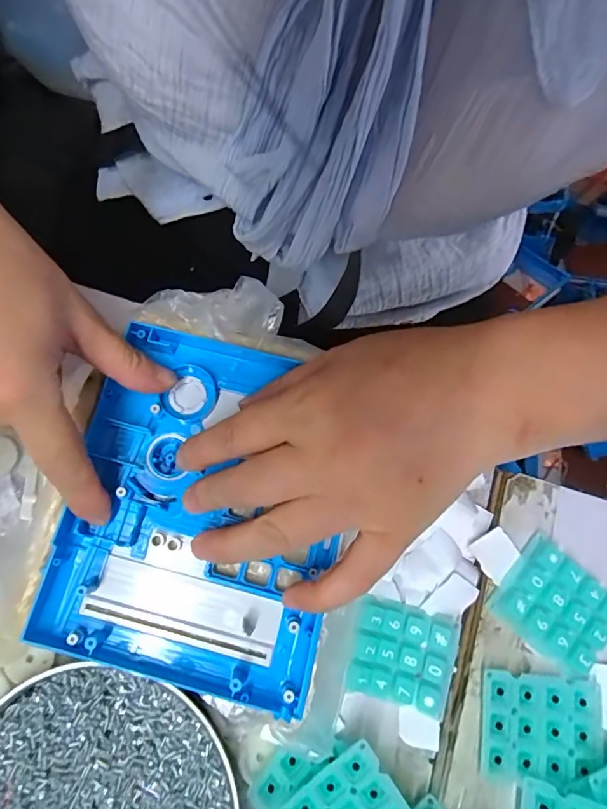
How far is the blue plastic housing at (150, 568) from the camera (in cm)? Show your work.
Endpoints: (262, 350), (162, 681)
Real size ≈ 17.5 cm
Size in pixels = sqrt((262 - 162)^2 + (681 - 350)^2) = 346 px
Focal length ≈ 480 px
Distance = focal length * real size / size in pixels = 480 * 17.5 / 346 = 24.3 cm
